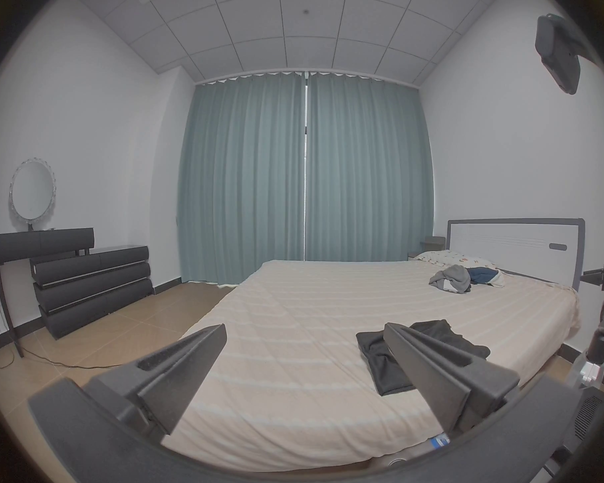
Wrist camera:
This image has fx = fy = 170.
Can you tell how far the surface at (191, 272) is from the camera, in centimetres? About 198.6 centimetres from the camera.
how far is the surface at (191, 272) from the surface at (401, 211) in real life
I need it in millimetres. I get 2732 millimetres.
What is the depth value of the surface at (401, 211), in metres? It's 1.898 metres away.
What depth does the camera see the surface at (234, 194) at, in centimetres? It's 190.1 centimetres away.
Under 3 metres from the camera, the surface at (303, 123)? yep
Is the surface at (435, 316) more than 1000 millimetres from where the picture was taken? nope
